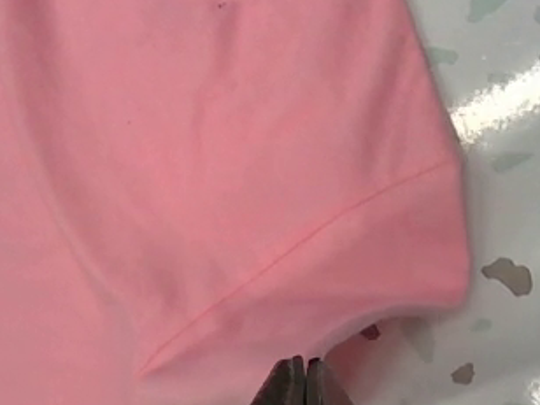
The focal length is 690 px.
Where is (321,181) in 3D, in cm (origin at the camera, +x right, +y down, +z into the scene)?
(2.2, -0.8, 28.9)

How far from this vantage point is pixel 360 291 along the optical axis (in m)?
0.277

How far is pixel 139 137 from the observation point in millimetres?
327

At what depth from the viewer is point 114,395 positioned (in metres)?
0.339

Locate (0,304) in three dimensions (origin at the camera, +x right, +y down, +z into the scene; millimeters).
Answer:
(-142, 54, 369)

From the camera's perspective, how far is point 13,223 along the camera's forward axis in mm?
362

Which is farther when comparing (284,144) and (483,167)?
(284,144)

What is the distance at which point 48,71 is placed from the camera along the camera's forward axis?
0.348 meters

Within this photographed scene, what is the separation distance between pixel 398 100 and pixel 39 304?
0.687 feet

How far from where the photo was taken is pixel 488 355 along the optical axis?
0.260 m

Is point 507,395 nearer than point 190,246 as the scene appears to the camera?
Yes

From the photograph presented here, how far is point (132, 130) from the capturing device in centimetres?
32.8

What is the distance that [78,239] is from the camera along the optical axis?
344 millimetres

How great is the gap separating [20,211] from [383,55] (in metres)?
0.200

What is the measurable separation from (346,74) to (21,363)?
227mm

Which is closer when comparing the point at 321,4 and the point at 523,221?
the point at 523,221

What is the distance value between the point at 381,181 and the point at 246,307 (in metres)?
0.081

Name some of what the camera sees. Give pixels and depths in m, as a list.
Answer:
- sleeve [316, 241]: 0.290 m
